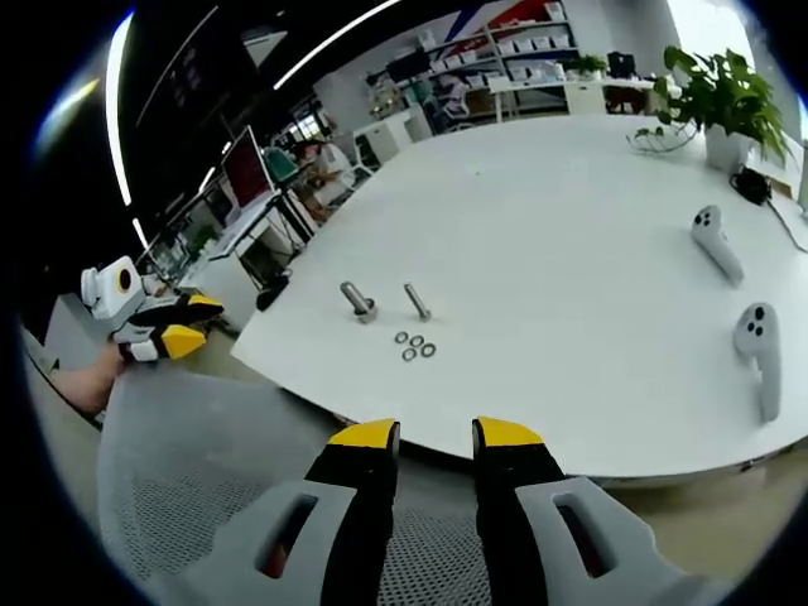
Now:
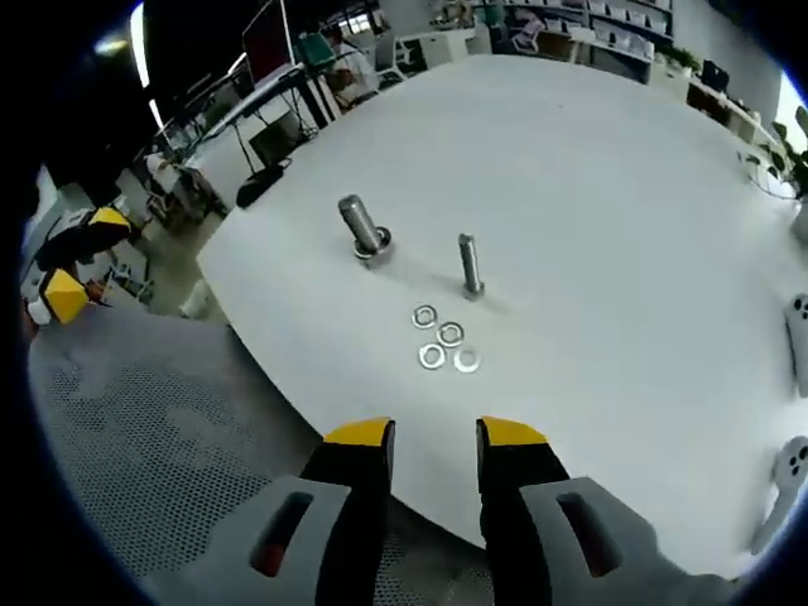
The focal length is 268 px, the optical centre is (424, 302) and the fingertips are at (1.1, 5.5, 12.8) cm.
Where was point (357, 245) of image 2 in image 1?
[355, 311]
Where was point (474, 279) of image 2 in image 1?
[422, 309]
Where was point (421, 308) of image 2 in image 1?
[398, 335]
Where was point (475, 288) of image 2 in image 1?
[424, 314]
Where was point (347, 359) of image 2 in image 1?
[362, 374]
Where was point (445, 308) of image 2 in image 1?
[412, 330]
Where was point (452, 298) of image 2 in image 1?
[415, 324]
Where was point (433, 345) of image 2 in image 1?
[408, 350]
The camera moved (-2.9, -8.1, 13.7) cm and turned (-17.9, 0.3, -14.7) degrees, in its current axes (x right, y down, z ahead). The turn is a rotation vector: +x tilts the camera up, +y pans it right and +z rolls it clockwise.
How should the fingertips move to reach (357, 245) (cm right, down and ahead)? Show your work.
Match in image 1: (355, 311)
Lens distortion: small
Without the rotation = (355, 311) rotated by (17.9, -0.3, 14.7) degrees = (361, 207)
Shift in y = 207 - 245 = -38 px
Pixels from centre = 207 - 302 = -95 px
Depth = (focal length * move down - pixels from centre * move ahead) / shift = (268 * (-8.1) - (-95) * 13.7) / (-38) = (-2170.8 - (-1301.5)) / (-38) = -869.3 / (-38) = 22.9 cm
Right of the camera ≈ -6.0 cm
Down from the camera ≈ -5.1 cm
Offset = (right, down, depth) - fingertips = (-6.0, -5.1, 22.9) - (1.1, 5.5, 12.8) = (-7.1, -10.6, 10.1) cm
If I closed now, would that point be between the fingertips? no
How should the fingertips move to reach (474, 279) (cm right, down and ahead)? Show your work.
Match in image 1: (422, 309)
Lens distortion: small
Without the rotation = (422, 309) rotated by (17.9, -0.3, 14.7) degrees = (430, 223)
Shift in y = 223 - 279 = -56 px
Pixels from centre = 223 - 302 = -79 px
Depth = (focal length * move down - pixels from centre * move ahead) / shift = (268 * (-8.1) - (-79) * 13.7) / (-56) = (-2170.8 - (-1082.3)) / (-56) = -1088.5 / (-56) = 19.4 cm
Right of the camera = (x - centre x) * depth / focal length = (474 - 424) * 19.4 / 268 = 3.6 cm
Down from the camera = (y - centre y) * depth / focal length = (279 - 302) * 19.4 / 268 = -1.7 cm
Offset = (right, down, depth) - fingertips = (3.6, -1.7, 19.4) - (1.1, 5.5, 12.8) = (2.5, -7.2, 6.6) cm
If I closed now, would that point be between the fingertips? no
